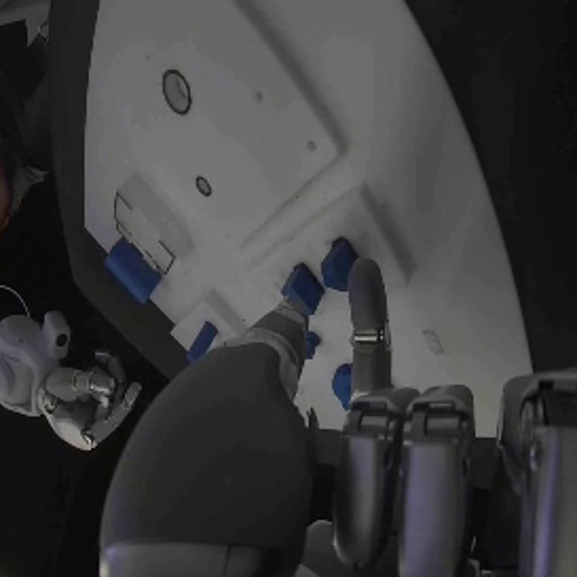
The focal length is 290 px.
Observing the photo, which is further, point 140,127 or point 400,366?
point 400,366

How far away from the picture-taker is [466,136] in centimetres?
9.9

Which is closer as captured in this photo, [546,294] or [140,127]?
[546,294]

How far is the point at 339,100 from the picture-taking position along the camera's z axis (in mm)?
119

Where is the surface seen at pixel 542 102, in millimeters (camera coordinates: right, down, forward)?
(91, -63, 76)

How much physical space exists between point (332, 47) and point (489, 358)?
6.53 inches

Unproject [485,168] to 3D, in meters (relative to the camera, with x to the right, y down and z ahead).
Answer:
(0.082, -0.046, 0.104)

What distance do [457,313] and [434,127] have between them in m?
0.088

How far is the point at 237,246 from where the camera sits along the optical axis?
0.661 feet

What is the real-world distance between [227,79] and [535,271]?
0.557 feet

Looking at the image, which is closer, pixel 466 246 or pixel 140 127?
pixel 466 246

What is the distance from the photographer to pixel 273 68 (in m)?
0.116

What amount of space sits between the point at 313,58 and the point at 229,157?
65 mm

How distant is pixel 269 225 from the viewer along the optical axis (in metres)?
0.187

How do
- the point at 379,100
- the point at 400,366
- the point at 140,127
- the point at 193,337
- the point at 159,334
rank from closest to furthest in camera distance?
1. the point at 379,100
2. the point at 140,127
3. the point at 400,366
4. the point at 193,337
5. the point at 159,334

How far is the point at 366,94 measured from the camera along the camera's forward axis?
0.112 m

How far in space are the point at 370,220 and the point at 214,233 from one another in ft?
0.417

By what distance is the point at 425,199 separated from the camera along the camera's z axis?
124 mm

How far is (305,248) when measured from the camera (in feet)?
0.562

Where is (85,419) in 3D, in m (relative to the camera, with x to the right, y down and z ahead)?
(-0.298, 0.133, 0.343)

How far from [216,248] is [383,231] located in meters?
0.138

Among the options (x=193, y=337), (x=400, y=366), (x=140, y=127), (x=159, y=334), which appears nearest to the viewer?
(x=140, y=127)

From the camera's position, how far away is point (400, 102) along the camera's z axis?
106 mm
